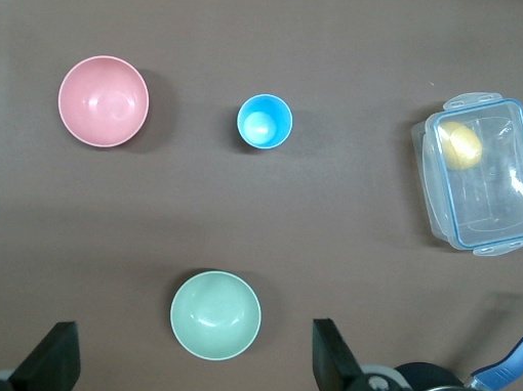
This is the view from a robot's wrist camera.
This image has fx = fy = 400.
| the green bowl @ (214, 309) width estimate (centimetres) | 13.8 |
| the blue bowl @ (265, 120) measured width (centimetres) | 8.1 |
